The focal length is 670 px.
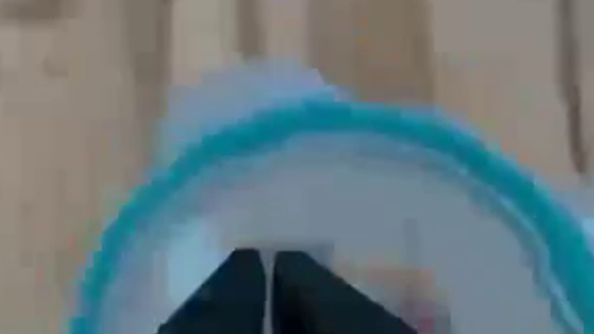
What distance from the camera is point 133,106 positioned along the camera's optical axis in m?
0.249

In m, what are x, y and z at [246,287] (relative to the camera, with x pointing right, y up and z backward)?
(-0.007, -0.016, -0.088)

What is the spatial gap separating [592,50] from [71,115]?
0.632 feet

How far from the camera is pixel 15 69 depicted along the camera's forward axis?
251mm

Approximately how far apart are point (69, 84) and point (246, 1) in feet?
0.249

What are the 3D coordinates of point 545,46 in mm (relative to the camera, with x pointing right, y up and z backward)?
(88, 43, -256)

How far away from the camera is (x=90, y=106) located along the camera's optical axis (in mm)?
250

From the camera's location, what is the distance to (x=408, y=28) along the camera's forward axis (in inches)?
10.14

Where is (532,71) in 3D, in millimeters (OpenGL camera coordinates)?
(83, 34, -253)

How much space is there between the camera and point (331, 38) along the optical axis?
25.8 centimetres

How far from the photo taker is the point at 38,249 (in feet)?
0.767

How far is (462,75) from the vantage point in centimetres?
25.3

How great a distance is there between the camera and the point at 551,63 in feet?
0.834

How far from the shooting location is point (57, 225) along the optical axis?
23.7 cm
